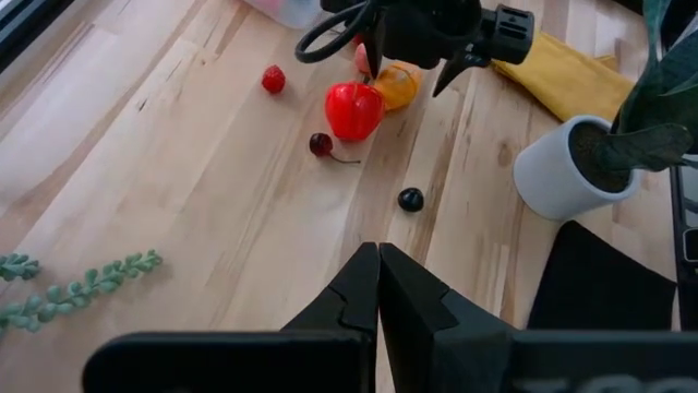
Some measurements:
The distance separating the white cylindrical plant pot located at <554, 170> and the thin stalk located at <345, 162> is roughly 21.1 cm.
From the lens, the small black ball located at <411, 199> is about 34.0 cm away.
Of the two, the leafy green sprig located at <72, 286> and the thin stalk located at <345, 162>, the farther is the thin stalk.
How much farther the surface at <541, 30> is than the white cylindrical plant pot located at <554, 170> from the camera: 16.5 cm.
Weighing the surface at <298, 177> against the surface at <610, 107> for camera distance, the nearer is the surface at <298, 177>.
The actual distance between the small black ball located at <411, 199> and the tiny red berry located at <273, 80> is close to 17.8 cm.
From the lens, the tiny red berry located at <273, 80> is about 34.5 cm away.
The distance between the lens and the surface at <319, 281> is 30.9 cm.
